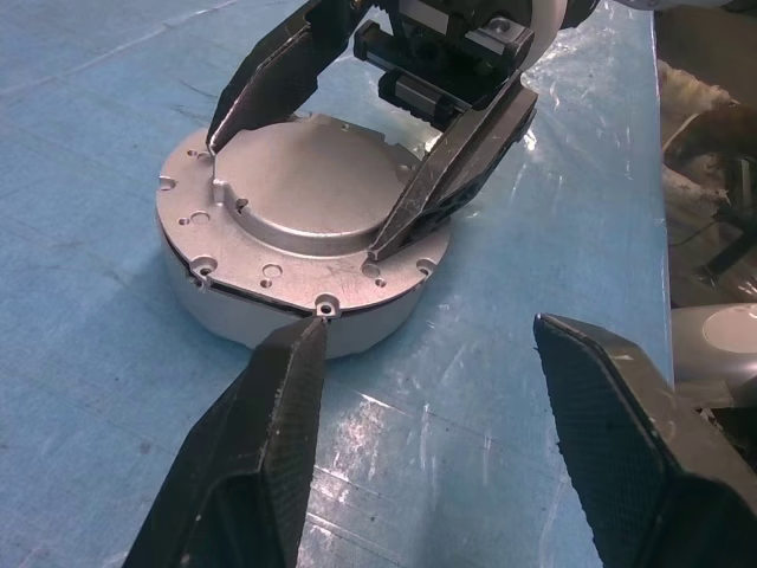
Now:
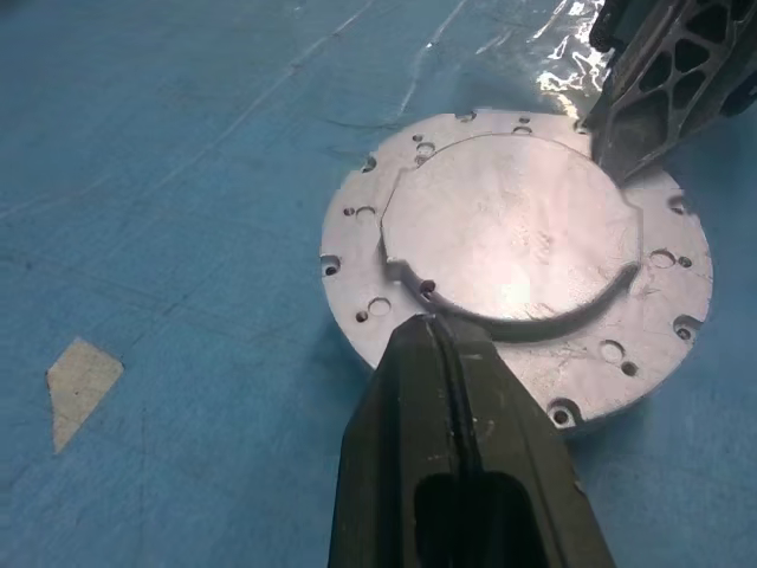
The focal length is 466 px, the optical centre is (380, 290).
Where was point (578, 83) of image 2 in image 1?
hidden
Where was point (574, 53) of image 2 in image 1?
hidden
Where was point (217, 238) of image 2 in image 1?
[42, 157]
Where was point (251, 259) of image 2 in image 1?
[72, 181]
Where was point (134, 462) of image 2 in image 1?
out of view
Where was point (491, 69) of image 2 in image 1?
[341, 77]
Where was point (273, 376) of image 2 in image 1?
[65, 279]
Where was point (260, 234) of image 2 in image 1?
[87, 163]
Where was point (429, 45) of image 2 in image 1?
hidden
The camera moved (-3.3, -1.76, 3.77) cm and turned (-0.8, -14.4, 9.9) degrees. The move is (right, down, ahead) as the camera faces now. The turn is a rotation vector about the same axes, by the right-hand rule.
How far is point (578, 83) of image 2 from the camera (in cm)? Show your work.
In image 1: hidden, so can't triangulate
Depth by eye ~ 21.8 cm
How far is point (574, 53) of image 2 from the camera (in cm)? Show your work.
In image 1: hidden, so can't triangulate
Depth by eye ~ 23.4 cm
